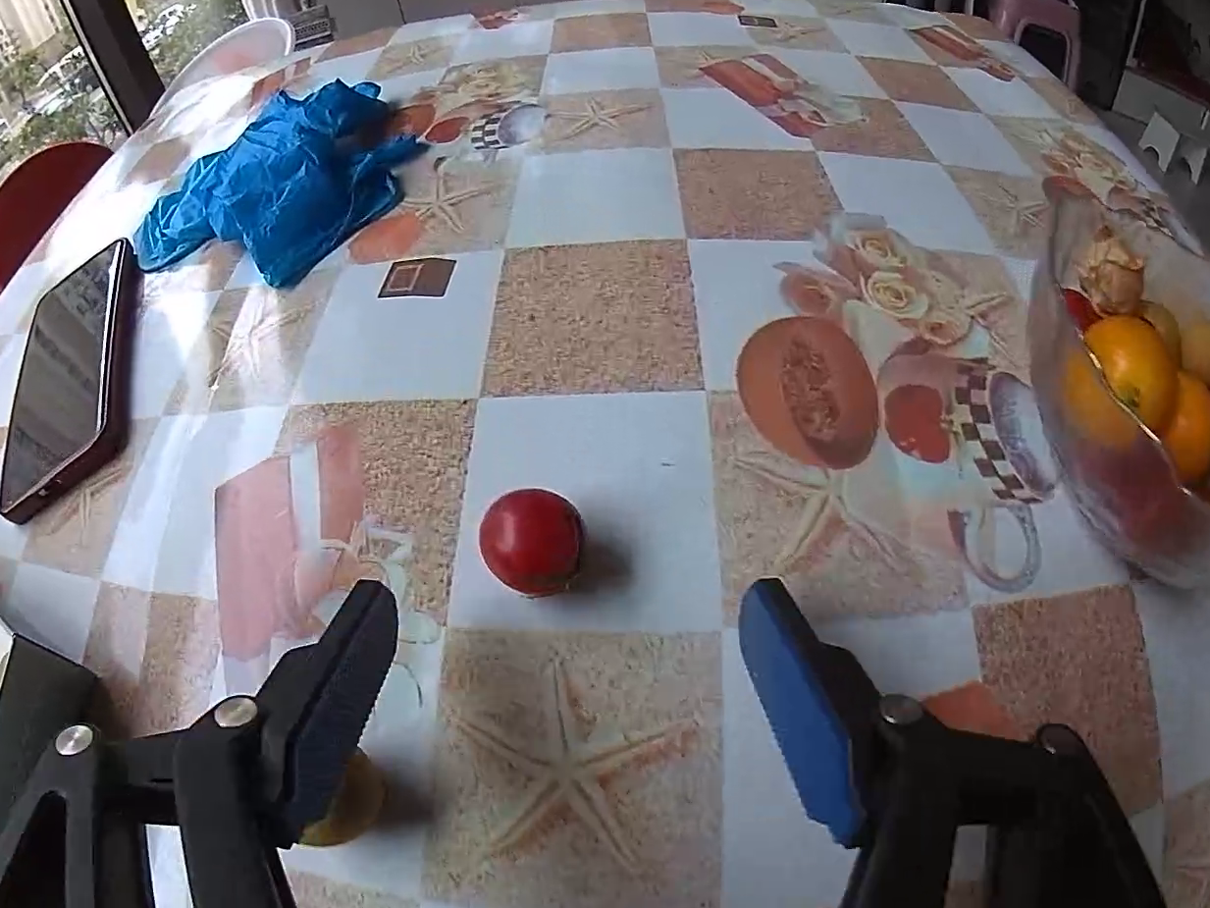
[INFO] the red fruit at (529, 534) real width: 23 millimetres
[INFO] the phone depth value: 195 millimetres
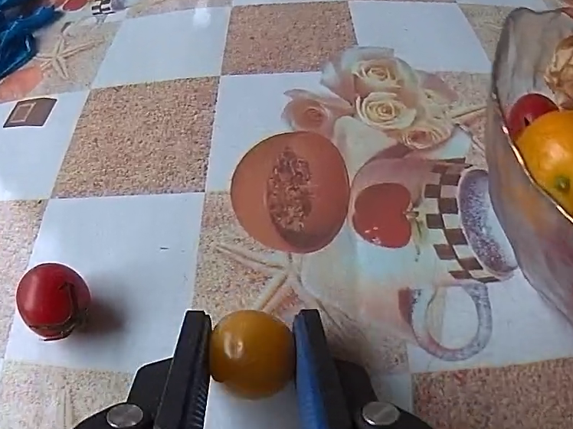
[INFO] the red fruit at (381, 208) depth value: 155 millimetres
